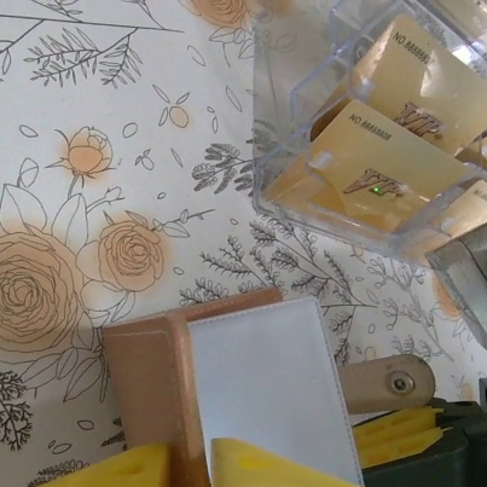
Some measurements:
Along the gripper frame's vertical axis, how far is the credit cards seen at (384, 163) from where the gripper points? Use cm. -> Up by 3.2 cm
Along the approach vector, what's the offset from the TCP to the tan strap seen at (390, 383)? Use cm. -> About 8.0 cm
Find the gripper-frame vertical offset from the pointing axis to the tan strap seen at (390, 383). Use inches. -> Down by 1.6 in
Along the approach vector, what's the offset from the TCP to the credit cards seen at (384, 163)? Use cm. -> About 14.0 cm
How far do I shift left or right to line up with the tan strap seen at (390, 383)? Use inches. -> Right by 3.1 in
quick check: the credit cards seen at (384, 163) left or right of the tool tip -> Right
